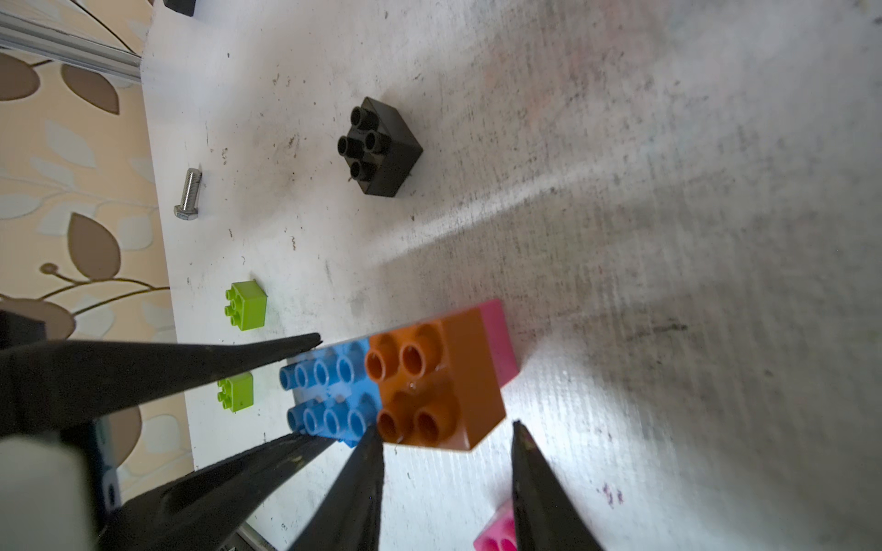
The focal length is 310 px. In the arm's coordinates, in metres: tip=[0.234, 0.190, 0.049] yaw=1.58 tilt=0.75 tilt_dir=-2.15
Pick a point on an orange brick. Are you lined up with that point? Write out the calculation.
Orange brick: at (430, 360)
Going straight down, the gripper lands at: (517, 390)
Offset right in the image ≈ -0.003 m
Offset up in the image ≈ 0.026 m
Image right, in the arm's axes = (cos(yaw), sin(yaw)) = (cos(1.58), sin(1.58)) = (-0.009, 1.000)
Image up, in the arm's axes = (-sin(yaw), cos(yaw)) = (-1.000, -0.009)
Move = offset right · image right + offset up · image up = -0.003 · (-0.009, 1.000) + 0.026 · (-1.000, -0.009) = (-0.026, -0.003) m
New position = tip + move = (0.234, 0.190) + (-0.026, -0.003) = (0.208, 0.187) m
Length of the move = √((-0.026)² + (-0.003)²) = 0.026 m
Lined up (within 0.02 m)? 0.026 ≥ 0.02, so no
